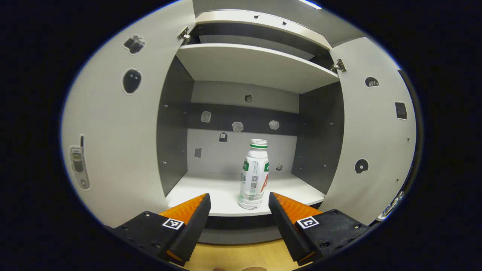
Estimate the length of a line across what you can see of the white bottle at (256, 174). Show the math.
True span ≈ 6.2 cm
Edge pixels: (241, 172), (268, 176)
Span in the image = √((268 − 241)² + (176 − 172)²) = 27 px
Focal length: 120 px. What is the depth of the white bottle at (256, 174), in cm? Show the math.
Distance from the camera = focal length × true span ÷ span in the image = 120 × 6.2 ÷ 27 = 27.6 cm
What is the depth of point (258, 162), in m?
0.255
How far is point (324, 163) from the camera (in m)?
0.341
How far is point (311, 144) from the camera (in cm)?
43.2
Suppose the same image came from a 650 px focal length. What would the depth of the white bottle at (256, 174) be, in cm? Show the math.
Distance from the camera = focal length × true span ÷ span in the image = 650 × 6.2 ÷ 27 = 149.3 cm
